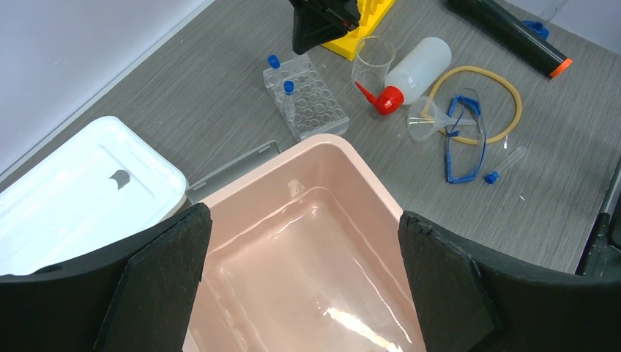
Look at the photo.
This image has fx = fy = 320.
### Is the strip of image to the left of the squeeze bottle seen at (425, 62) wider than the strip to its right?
yes

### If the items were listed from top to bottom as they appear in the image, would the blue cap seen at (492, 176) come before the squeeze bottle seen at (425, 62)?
no

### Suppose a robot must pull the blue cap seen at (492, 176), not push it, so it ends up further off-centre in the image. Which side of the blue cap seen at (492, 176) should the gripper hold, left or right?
right

